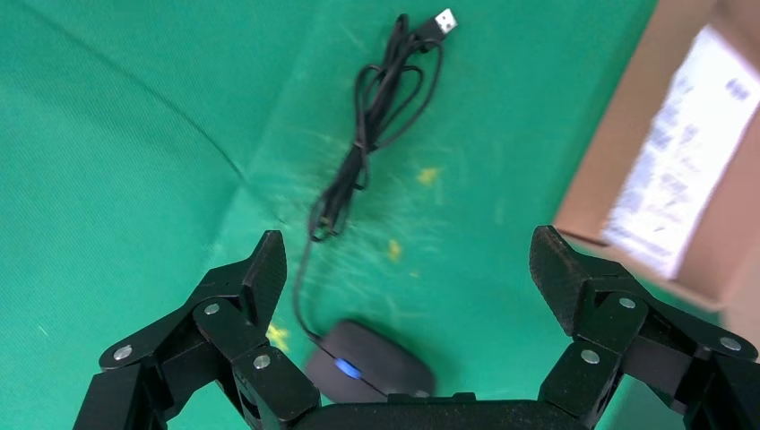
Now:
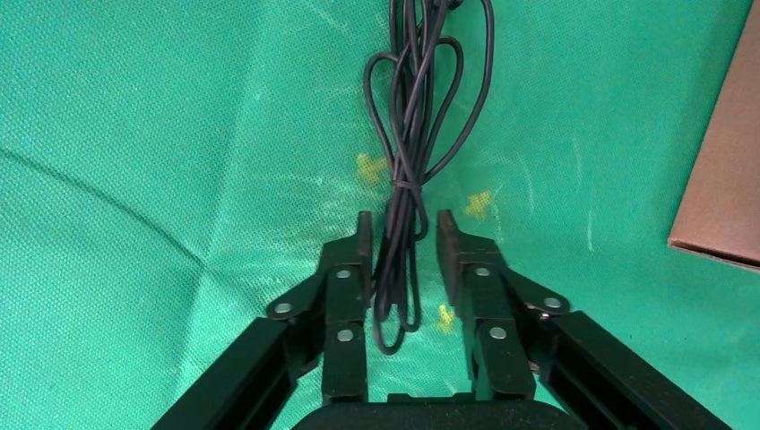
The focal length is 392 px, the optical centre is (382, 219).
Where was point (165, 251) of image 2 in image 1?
[221, 164]
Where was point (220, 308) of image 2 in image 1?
[248, 211]
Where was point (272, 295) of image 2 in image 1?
[282, 208]
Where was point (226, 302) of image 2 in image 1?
[252, 207]
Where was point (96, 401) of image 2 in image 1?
[154, 258]
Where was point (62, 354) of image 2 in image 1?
[140, 220]
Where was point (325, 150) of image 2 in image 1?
[335, 119]
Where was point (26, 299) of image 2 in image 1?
[127, 178]
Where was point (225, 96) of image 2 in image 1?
[279, 72]
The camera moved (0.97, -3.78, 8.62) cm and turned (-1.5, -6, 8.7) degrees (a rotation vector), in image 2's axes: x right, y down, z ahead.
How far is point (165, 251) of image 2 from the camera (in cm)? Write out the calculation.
In image 1: (221, 164)
Lens distortion: small
With the camera's turn undone = (221, 164) rotated by (1.5, 6, -8.7) degrees = (260, 177)
Shift in x = 260 - 165 = 95 px
Pixels from centre = 260 - 382 = -122 px
Depth = (focal length * move right - pixels from centre * move ahead) / shift = (392 * 0.97 - (-122) * 8.62) / 95 = (380.24 - (-1051.64)) / 95 = 1431.88 / 95 = 15.1 cm
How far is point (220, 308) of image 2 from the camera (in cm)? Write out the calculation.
In image 1: (248, 211)
Lens distortion: small
With the camera's turn undone = (248, 211) rotated by (1.5, 6, -8.7) degrees = (292, 218)
Shift in y = 218 - 308 = -90 px
Pixels from centre = 218 - 219 = -1 px
Depth = (focal length * move down - pixels from centre * move ahead) / shift = (392 * (-3.78) - (-1) * 8.62) / (-90) = (-1481.76 - (-8.62)) / (-90) = -1473.14 / (-90) = 16.4 cm
